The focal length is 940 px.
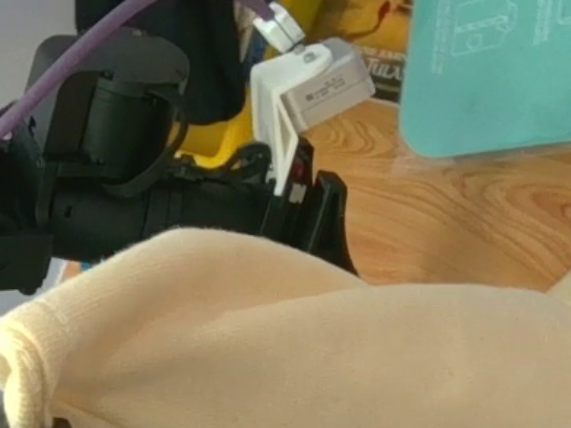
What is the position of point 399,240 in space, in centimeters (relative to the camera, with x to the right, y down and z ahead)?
(7.3, 2.0, 69.8)

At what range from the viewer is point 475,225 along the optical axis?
26.14 inches

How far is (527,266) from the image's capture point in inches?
24.88

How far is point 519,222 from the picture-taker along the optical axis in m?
0.645

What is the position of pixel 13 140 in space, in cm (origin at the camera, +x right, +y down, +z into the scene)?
(-13.7, -3.8, 46.7)

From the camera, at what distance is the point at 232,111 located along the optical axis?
0.715m

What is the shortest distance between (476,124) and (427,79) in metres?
0.055

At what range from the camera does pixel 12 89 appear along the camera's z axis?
37.46 inches

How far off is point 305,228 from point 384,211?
228mm

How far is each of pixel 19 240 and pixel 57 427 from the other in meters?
0.330

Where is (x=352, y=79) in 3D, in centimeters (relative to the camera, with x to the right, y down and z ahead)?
(2.9, -6.5, 49.4)

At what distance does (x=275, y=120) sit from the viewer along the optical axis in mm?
494

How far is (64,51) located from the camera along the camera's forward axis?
0.436 meters

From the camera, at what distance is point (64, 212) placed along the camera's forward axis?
46.3 cm

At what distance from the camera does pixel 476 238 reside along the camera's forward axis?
2.165ft
